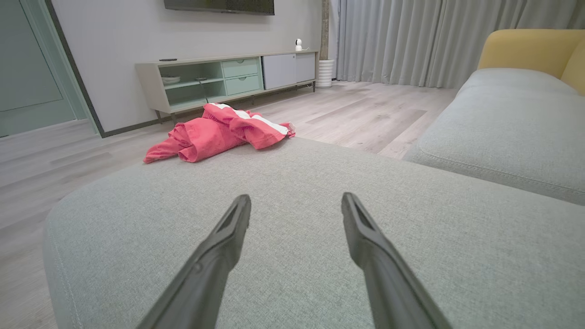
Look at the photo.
Camera distance of point (347,47)?
=> around 3.69 m
What depth does the camera see point (541,218) at?
=> around 0.24 m
Which of point (167,199) or point (436,65) is the shorter distance from the camera?
=> point (167,199)
Estimate the distance that separates point (347,47) and point (541,218).
=> around 4.18 m
Checking: how far is point (436,65) from point (167,199)?
=> around 3.82 m
